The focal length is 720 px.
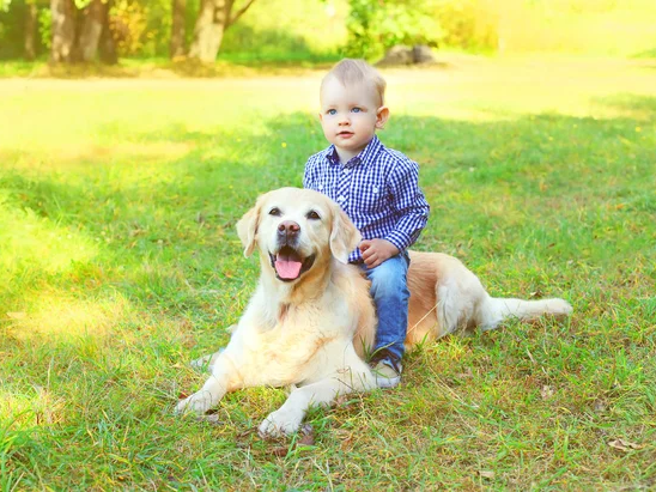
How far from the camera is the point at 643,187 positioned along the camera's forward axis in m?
6.79

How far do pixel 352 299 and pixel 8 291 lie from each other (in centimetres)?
227

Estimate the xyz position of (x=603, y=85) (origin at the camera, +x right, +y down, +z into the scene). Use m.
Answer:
(6.30, -3.66, 16.55)

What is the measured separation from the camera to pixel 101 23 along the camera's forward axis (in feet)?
64.2

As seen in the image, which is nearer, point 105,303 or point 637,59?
point 105,303

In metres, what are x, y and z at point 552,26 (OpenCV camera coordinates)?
(8.61, -8.41, 27.79)

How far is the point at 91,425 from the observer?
2.91 meters

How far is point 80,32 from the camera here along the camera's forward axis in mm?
20122

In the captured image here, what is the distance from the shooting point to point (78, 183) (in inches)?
262

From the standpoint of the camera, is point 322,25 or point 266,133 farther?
point 322,25

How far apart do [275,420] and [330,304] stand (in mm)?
637

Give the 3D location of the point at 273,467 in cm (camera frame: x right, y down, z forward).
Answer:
(-20, 83, 271)

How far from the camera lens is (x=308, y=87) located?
16.5 metres

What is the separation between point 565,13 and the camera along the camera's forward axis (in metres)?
27.5

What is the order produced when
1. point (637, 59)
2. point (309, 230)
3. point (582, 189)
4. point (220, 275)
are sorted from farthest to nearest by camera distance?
point (637, 59) → point (582, 189) → point (220, 275) → point (309, 230)

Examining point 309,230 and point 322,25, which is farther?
point 322,25

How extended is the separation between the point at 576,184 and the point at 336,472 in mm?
5540

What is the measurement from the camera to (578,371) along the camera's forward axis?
3440 millimetres

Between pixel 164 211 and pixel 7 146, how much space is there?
3.29 metres

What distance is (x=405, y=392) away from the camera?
3.32 metres

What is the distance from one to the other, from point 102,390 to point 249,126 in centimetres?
803

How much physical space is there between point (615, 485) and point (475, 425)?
624 mm

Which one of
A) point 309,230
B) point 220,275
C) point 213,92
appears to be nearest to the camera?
point 309,230
